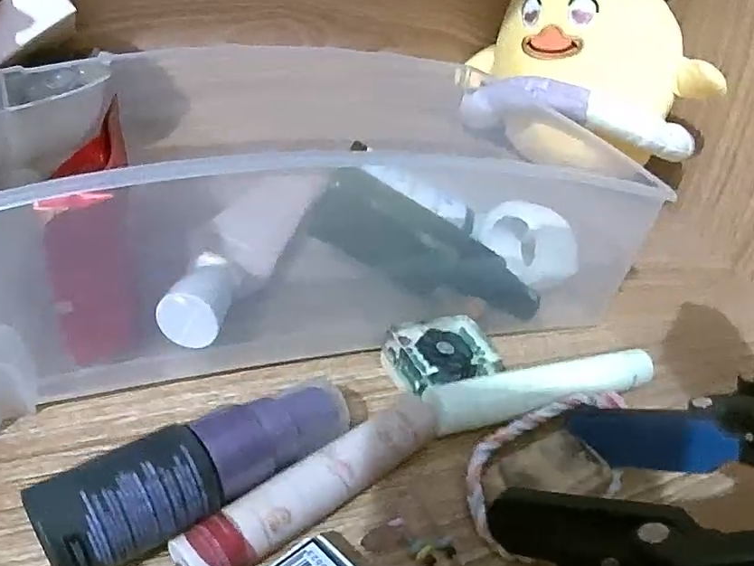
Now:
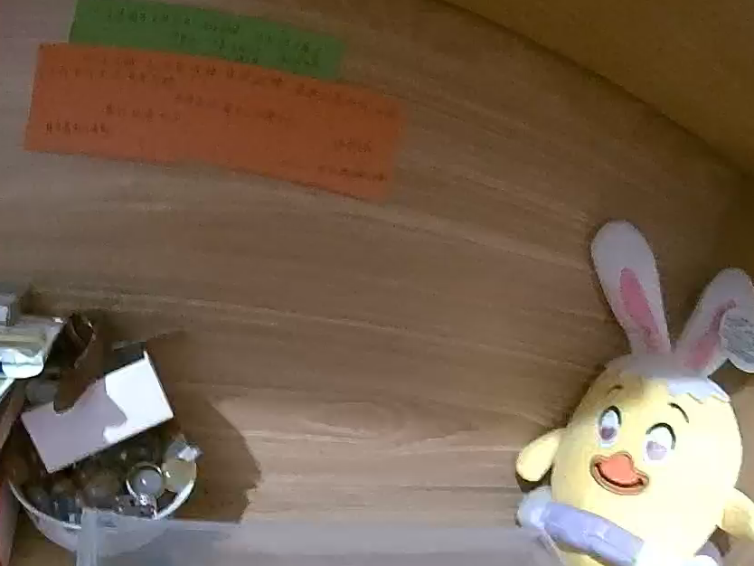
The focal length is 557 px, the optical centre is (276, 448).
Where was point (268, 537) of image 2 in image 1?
[169, 58]
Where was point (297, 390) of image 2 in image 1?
[206, 12]
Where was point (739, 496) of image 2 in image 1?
[689, 61]
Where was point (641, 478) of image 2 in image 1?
[574, 42]
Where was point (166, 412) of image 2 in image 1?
[70, 11]
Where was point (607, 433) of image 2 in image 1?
[531, 16]
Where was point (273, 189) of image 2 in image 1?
out of view
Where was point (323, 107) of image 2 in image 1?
out of view
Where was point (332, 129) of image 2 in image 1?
out of view
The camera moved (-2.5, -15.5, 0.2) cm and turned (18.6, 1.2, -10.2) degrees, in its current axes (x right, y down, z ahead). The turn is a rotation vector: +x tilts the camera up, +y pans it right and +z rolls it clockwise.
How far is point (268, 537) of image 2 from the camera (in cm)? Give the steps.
In image 1: (169, 58)
Lens distortion: too large to triangulate
Estimated depth ≈ 25.8 cm
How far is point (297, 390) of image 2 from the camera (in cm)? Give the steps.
In image 1: (206, 12)
Lens distortion: too large to triangulate
Estimated depth ≈ 37.1 cm
